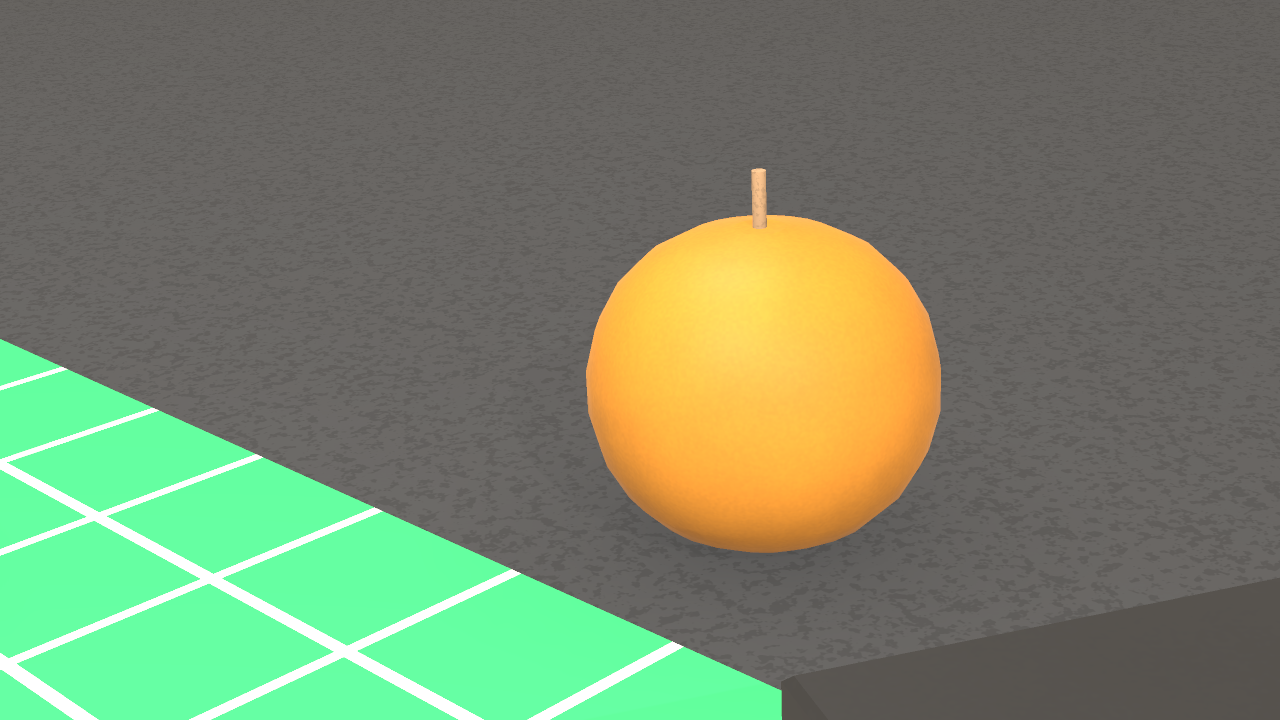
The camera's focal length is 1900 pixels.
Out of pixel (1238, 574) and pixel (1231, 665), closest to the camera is pixel (1231, 665).
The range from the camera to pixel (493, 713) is 11.6 in.
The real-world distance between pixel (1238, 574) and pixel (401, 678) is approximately 5.7 in.
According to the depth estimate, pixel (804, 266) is 12.6 in from the camera.
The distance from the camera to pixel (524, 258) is 20.2 in.
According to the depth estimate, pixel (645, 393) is 12.5 in from the camera.
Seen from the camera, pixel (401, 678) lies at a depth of 12.1 in.
